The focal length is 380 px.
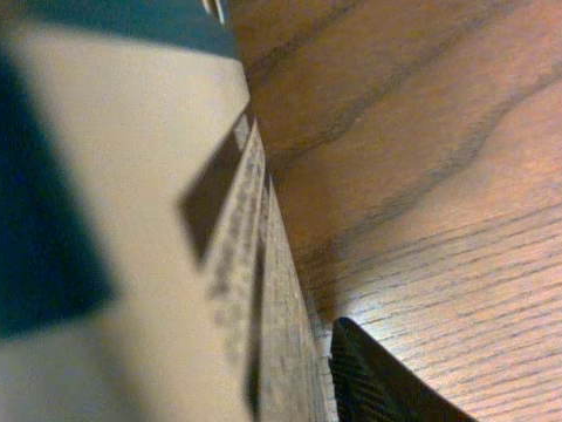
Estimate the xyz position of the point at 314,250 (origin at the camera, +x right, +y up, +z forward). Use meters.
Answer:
(0.008, -0.010, 0.094)

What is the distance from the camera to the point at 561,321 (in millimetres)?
106

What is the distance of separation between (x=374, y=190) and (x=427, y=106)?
0.021 meters

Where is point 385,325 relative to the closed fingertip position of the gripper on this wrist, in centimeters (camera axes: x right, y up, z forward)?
(3.6, 0.4, 0.8)

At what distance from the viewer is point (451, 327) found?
0.104 meters

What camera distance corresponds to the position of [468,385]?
0.365ft

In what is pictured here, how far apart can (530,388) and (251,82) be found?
11.4 centimetres

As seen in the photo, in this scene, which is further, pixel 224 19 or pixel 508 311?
pixel 508 311

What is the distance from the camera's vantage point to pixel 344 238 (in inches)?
3.67

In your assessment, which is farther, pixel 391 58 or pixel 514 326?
pixel 514 326

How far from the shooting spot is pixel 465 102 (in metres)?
0.084

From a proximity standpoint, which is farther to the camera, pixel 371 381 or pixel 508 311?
pixel 508 311

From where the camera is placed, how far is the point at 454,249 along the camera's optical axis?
0.096m

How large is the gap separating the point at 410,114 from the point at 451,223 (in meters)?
0.028

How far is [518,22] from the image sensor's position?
3.15 inches

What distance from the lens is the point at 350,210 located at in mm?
91

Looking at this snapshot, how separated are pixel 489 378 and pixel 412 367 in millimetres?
23

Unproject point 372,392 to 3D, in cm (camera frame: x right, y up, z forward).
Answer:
(1.6, -3.1, 6.7)

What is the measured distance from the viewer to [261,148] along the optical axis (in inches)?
3.23

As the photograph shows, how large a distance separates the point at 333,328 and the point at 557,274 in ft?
0.189

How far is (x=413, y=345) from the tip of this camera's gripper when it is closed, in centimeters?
4.5

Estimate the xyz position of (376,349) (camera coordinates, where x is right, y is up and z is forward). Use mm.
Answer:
(18, -27, 76)
